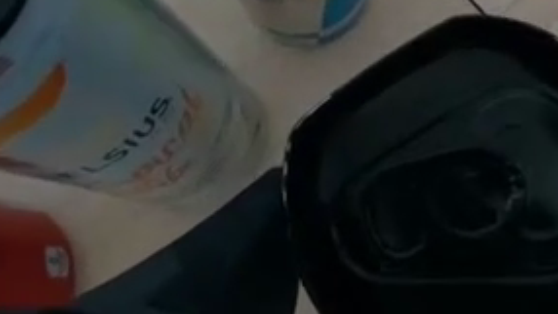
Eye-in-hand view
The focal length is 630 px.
Operator: Please give distance of the spot at <24, 221> from the spot at <235, 207>.
1) 0.301 metres 2) 0.174 metres
Robot: 2
Operator: Please give distance of the spot at <6, 135> from the spot at <73, 166>.
1) 0.007 metres 2) 0.029 metres 3) 0.014 metres 4) 0.003 metres
Robot: 2
Operator: Please give distance of the spot at <414, 180> from the spot at <291, 311>.
1) 0.083 metres 2) 0.046 metres 3) 0.014 metres 4) 0.025 metres
Robot: 4
